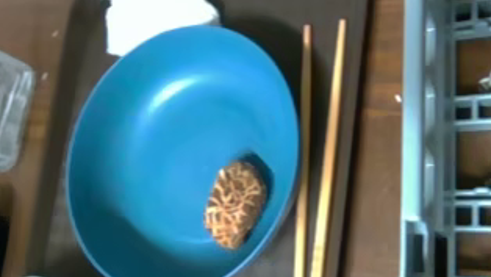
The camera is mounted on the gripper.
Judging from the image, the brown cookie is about 5.9 cm long.
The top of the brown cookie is 2.8 cm above the work surface.
